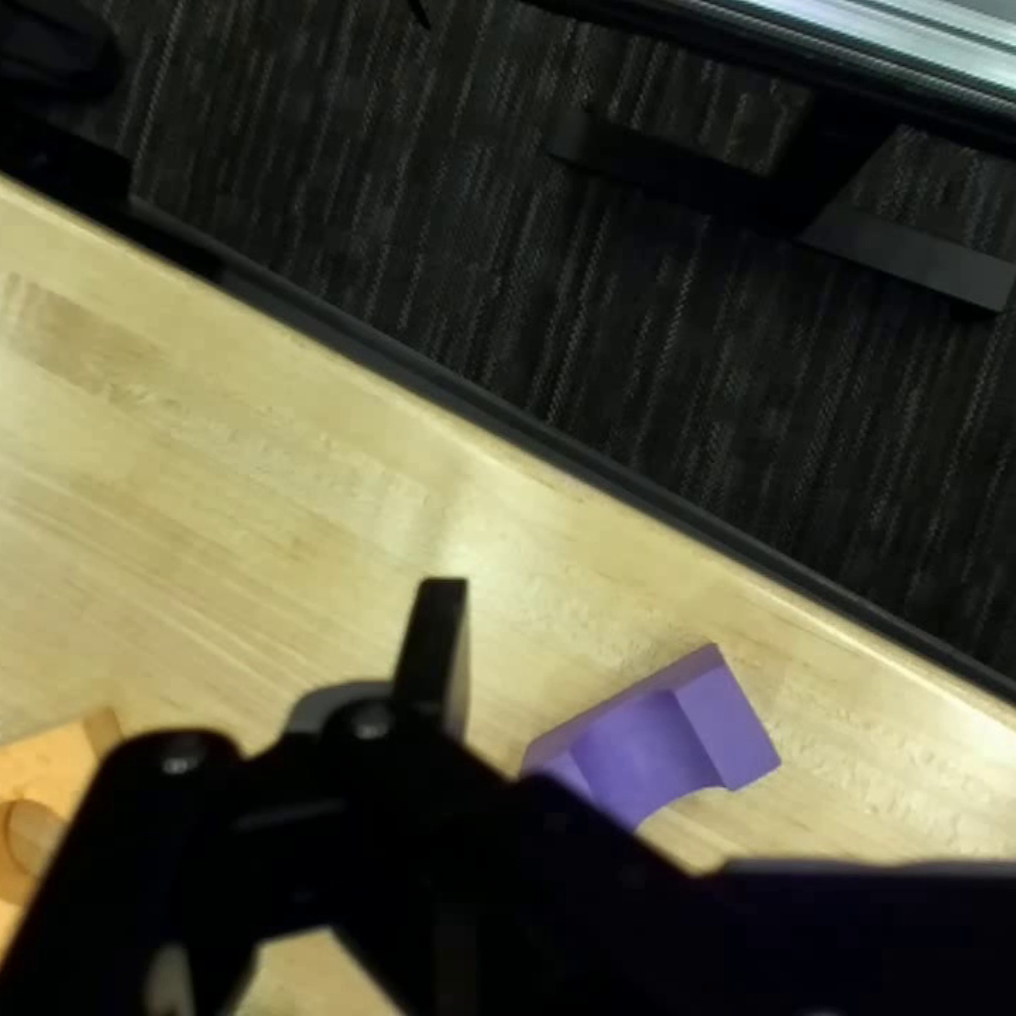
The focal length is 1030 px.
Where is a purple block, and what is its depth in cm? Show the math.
Pixel: (669, 738)
Edges: (613, 697), (671, 800)
Span in the image = √((671 - 613)² + (800 - 697)²) = 118 px
True span ≈ 3.9 cm
Distance = focal length · true span / span in the image = 1030 · 3.9 / 118 = 34.0 cm
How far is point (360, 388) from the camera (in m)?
0.368
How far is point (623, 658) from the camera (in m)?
0.365
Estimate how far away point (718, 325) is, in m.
1.348
